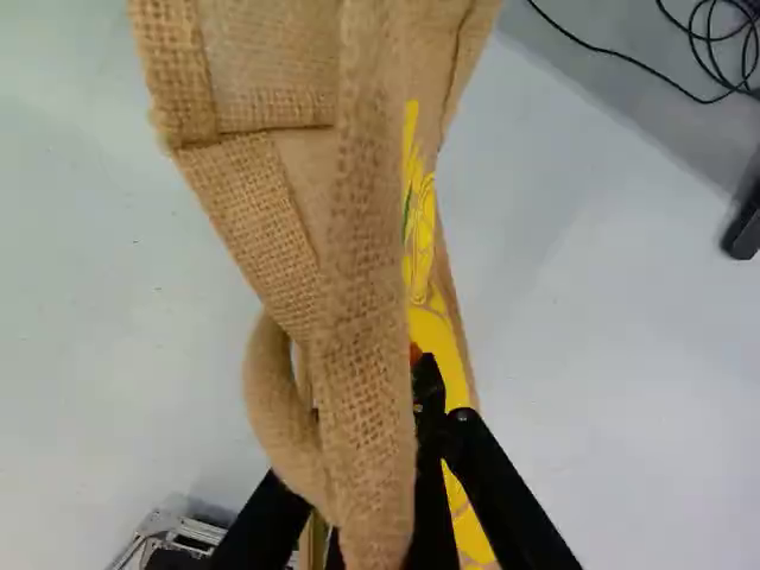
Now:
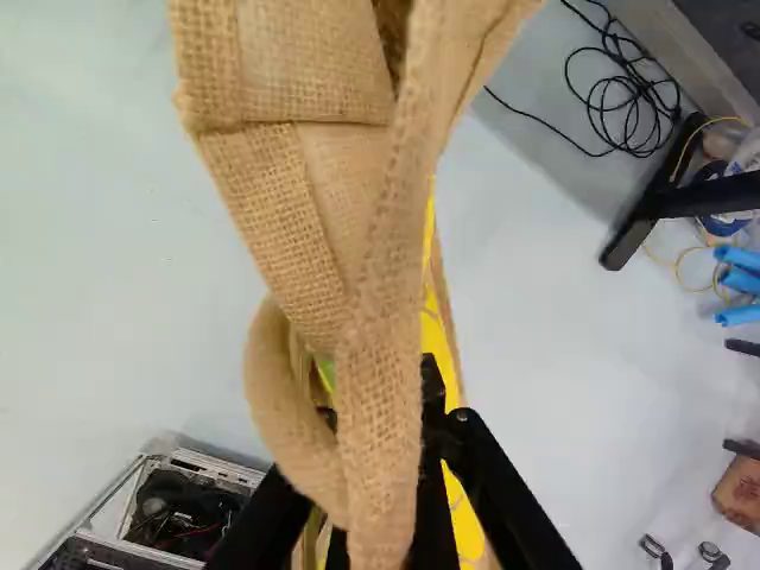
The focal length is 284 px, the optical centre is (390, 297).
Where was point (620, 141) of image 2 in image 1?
[737, 81]
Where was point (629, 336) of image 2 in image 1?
out of view
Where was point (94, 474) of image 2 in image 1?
[101, 540]
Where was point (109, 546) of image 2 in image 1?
out of view
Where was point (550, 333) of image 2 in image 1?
[655, 350]
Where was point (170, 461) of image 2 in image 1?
[174, 538]
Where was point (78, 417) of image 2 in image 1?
[77, 478]
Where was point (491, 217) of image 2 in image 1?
[567, 199]
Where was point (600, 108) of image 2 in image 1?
[706, 37]
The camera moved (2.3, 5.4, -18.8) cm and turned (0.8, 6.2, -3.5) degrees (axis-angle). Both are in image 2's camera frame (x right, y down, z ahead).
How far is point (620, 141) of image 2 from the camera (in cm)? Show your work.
Match in image 1: (737, 81)
Lens distortion: too large to triangulate
Estimated depth ≈ 83.8 cm
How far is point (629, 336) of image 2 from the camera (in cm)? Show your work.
Match in image 1: out of view, so can't triangulate
Estimated depth ≈ 92.5 cm
